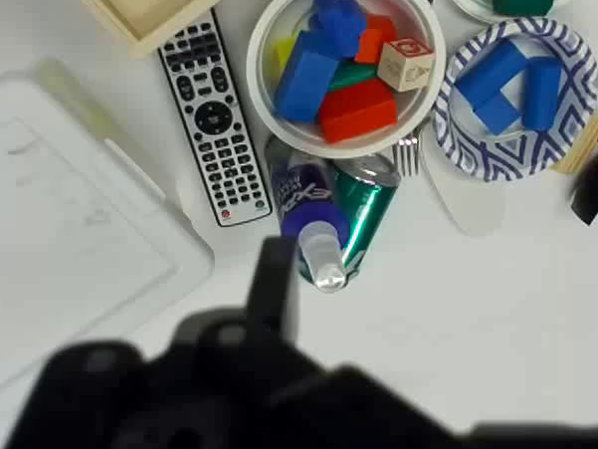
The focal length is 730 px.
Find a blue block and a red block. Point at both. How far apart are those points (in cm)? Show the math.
Blue block: pixel (312, 62), depth ≈ 53.1 cm
Red block: pixel (356, 112), depth ≈ 57.2 cm
Difference across the image ≈ 4.5 cm
Depth difference = 57.2 - 53.1 = 4.1 cm
Total distance = √(difference across the image² + depth difference²) = √(4.5² + 4.1²) = 6.1 cm
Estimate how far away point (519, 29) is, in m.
0.613
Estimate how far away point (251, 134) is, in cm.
62.8
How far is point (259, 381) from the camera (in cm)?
10.3
